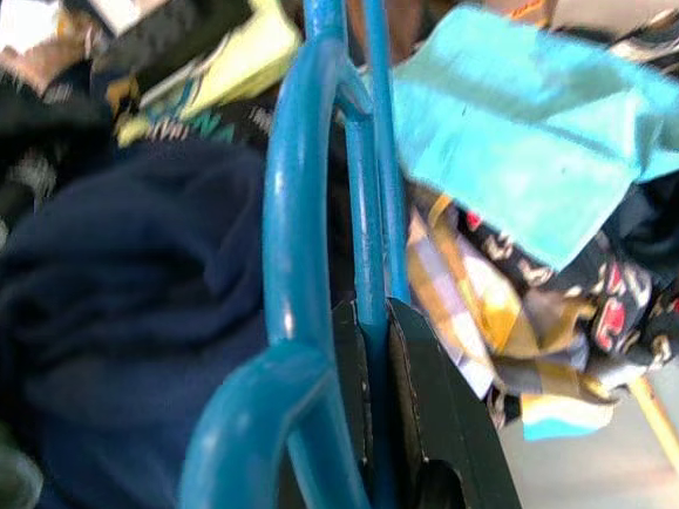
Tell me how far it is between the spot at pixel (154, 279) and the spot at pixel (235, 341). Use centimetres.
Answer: 5.2 centimetres
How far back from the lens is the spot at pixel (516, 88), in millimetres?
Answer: 398 millimetres
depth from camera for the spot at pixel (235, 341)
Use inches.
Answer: 7.5 inches
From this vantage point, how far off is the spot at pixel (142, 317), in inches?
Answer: 7.9 inches
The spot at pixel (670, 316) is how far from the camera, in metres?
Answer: 0.370 metres
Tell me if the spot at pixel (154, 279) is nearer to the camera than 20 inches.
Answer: yep
